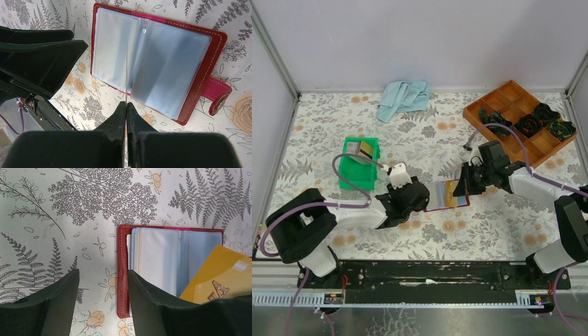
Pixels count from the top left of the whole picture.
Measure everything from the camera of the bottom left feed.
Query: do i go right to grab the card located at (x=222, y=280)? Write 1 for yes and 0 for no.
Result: 1
